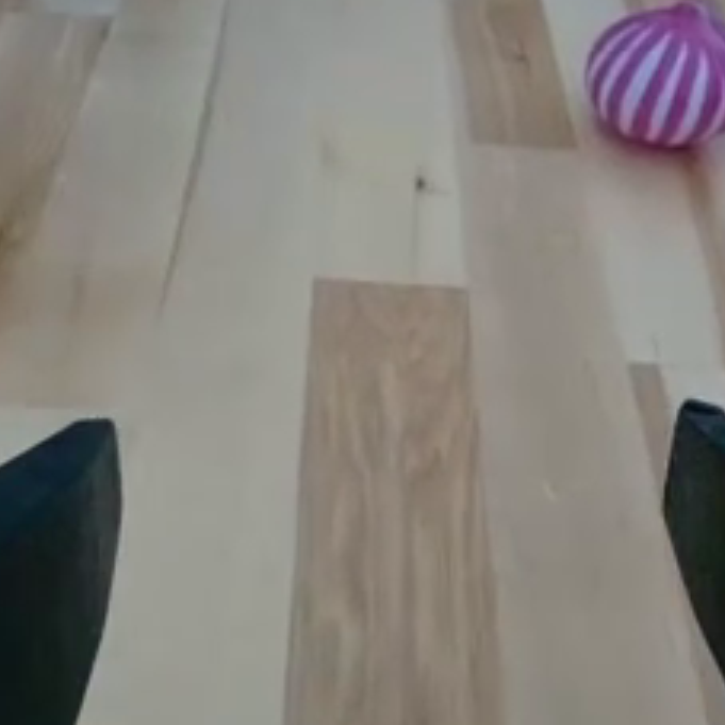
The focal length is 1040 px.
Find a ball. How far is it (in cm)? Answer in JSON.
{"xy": [669, 62], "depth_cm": 34.4}
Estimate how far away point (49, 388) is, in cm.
28.0
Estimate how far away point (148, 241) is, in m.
0.324
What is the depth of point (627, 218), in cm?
34.1
